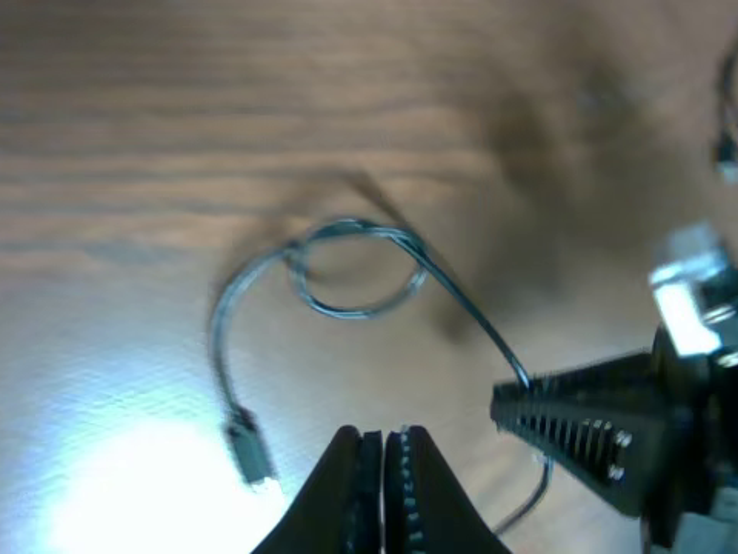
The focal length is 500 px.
what is distance of the surface at column 480, row 130 to the camera
A: 302 mm B: 190 mm C: 120 mm
Answer:
A
Can you tell how far the surface at column 472, row 373 is from the camera?
A: 951 mm B: 314 mm C: 547 mm D: 181 mm
Answer:
B
Taking 170 mm as the threshold, is the surface at column 169, row 322 beyond it from the camera?
A: Yes B: No
Answer:
A
the surface at column 428, row 523 vs the surface at column 583, row 245, which is further away
A: the surface at column 428, row 523 B: the surface at column 583, row 245
Answer:
B
